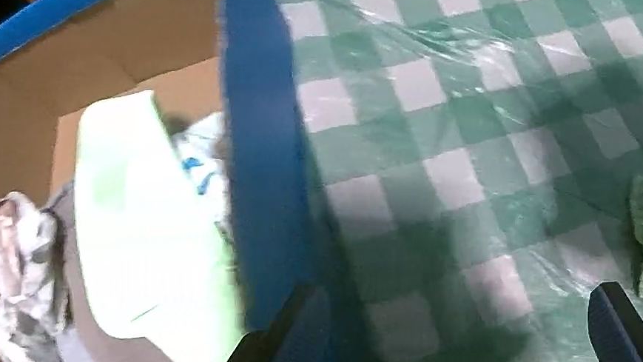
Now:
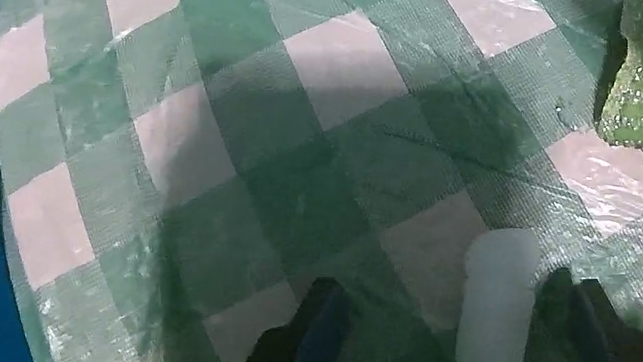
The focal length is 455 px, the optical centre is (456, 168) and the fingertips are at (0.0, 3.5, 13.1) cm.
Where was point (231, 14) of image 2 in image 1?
[478, 115]
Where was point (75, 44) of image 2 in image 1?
[372, 105]
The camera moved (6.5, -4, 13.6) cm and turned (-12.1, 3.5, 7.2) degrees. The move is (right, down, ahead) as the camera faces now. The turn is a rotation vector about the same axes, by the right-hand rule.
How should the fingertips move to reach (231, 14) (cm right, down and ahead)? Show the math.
In image 1: (478, 115)
Lens distortion: too large to triangulate
Estimated depth: about 13.4 cm
Right of the camera: about -7.6 cm
Down from the camera: about -5.2 cm
Offset = (right, down, depth) - fingertips = (-7.6, -5.2, 13.4) - (0.0, 3.5, 13.1) = (-7.6, -8.7, 0.3) cm
Between the fingers? no
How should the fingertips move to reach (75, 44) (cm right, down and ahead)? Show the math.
In image 1: (372, 105)
Lens distortion: too large to triangulate
Estimated depth: about 11.8 cm
Right of the camera: about -13.9 cm
Down from the camera: about -4.5 cm
Offset = (right, down, depth) - fingertips = (-13.9, -4.5, 11.8) - (0.0, 3.5, 13.1) = (-13.9, -8.0, -1.3) cm
Between the fingers? no
